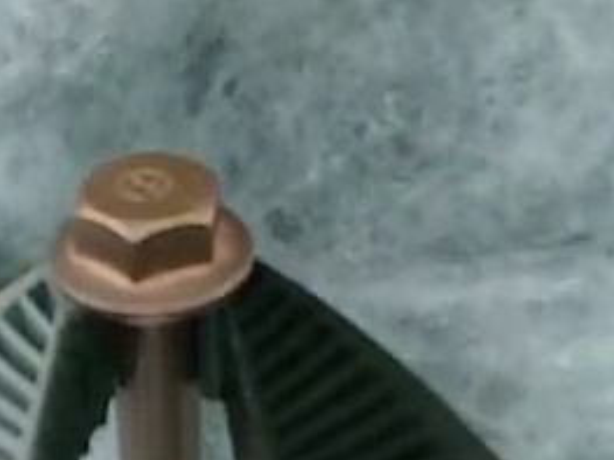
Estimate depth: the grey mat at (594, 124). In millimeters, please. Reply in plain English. The grey mat at (594, 124) appears at a camera distance of 146 millimeters.
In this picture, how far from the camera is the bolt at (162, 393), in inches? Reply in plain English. From the viewpoint of this photo, the bolt at (162, 393) is 4.8 inches away.
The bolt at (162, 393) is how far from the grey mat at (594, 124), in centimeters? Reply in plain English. The bolt at (162, 393) lies at a distance from the grey mat at (594, 124) of about 6.9 centimeters.
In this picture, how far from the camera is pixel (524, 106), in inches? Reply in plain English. Pixel (524, 106) has a depth from the camera of 5.7 inches.
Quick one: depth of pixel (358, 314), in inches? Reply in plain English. Pixel (358, 314) lies at roughly 5.8 inches from the camera.
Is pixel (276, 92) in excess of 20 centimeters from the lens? No.
